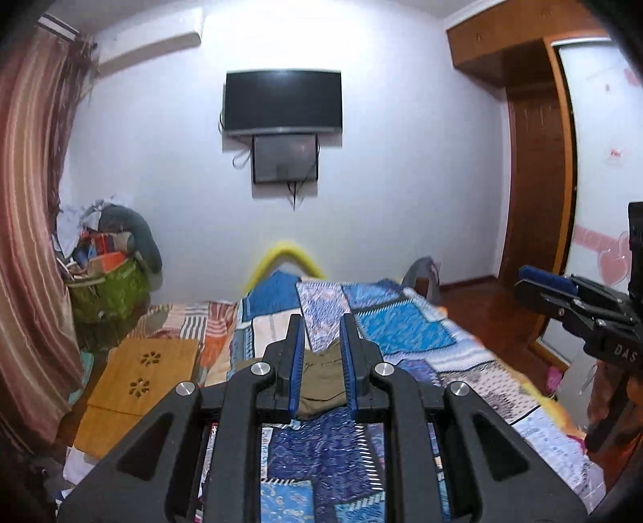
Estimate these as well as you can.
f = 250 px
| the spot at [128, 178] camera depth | 1.21 m |
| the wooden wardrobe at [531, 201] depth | 1.57 m |
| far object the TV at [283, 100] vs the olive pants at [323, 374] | the TV |
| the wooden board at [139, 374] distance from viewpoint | 0.54 m |
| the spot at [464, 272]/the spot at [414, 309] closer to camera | the spot at [414, 309] |
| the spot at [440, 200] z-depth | 1.76 m |
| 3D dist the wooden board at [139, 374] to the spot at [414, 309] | 0.92 m |
